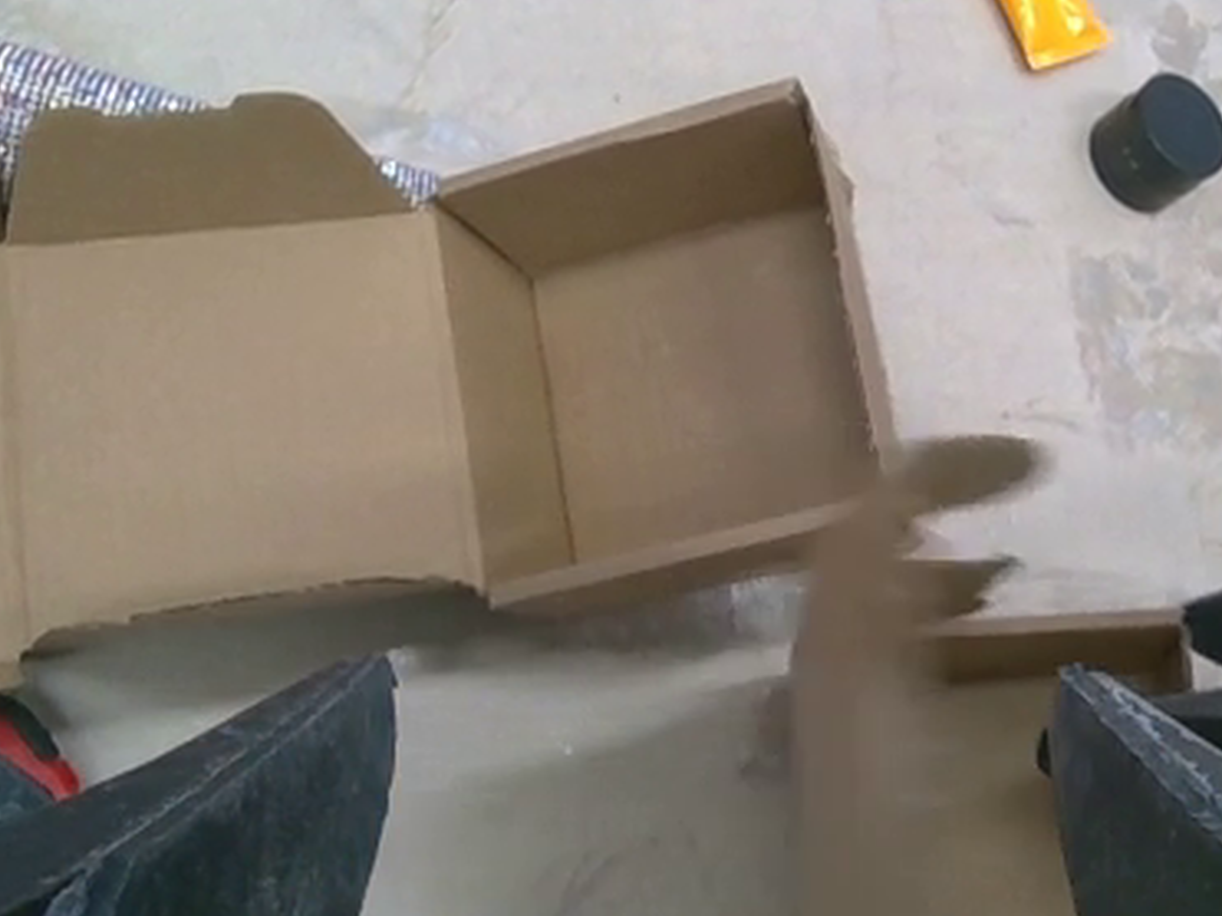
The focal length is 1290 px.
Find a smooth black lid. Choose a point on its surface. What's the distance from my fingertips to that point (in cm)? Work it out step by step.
Where the fingertips would meet: pixel (720, 701), depth ~ 14.8 cm
Smooth black lid: pixel (1161, 140), depth ~ 48.9 cm
Forward = object depth - fingertip depth = 48.9 - 14.8 = 34.1 cm
Right of the fingertips ~ 14.9 cm
Down from the fingertips ~ -15.7 cm
Distance = sqrt(forward**2 + right**2 + down**2) = sqrt(34.1**2 + 14.9**2 + (-15.7)**2) = 40.4 cm
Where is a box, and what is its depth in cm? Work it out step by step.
Position in the image: (225, 377)
Edge pixels: (297, 99), (303, 593)
Size in pixels = sqrt((303 - 297)**2 + (593 - 99)**2) = 494 px
Real size ~ 11.3 cm
Distance = focal length * real size / size in pixels = 1290 * 11.3 / 494 = 29.5 cm
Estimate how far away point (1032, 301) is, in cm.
47.9
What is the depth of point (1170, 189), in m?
0.502
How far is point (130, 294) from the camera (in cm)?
31.0
